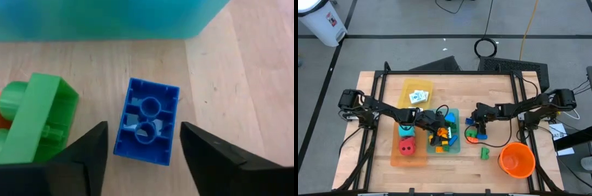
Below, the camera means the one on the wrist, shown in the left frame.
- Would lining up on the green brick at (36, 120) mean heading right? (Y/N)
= N
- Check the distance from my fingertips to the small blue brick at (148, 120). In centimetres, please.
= 0.9
